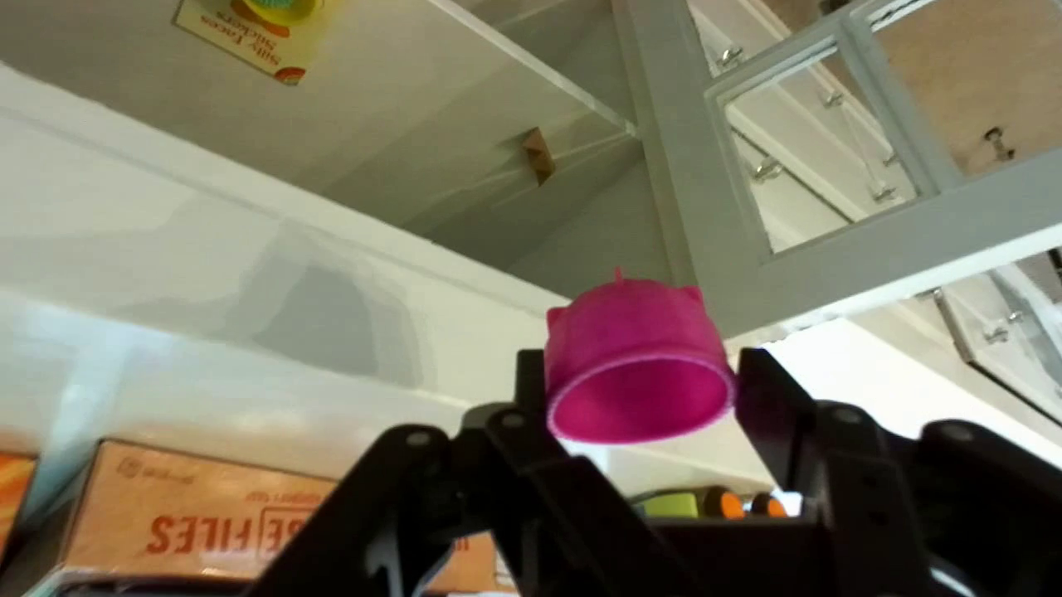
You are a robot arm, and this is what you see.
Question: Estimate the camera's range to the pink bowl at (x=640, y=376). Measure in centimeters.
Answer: 19.4 centimeters

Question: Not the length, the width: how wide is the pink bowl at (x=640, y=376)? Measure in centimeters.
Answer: 4.7 centimeters

